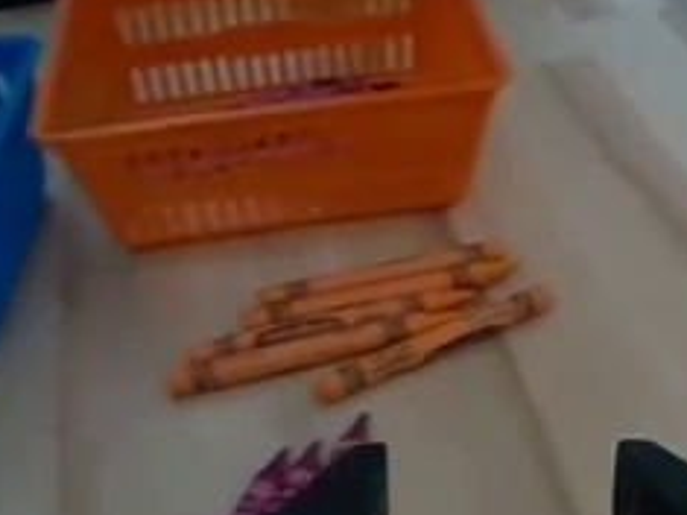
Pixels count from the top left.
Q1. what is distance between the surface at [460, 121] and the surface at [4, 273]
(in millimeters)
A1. 157 millimeters

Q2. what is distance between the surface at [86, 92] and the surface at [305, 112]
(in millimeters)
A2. 101 millimeters

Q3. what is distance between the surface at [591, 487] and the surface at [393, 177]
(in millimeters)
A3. 129 millimeters

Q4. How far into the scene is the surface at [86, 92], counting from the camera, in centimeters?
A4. 36 centimeters from the camera.

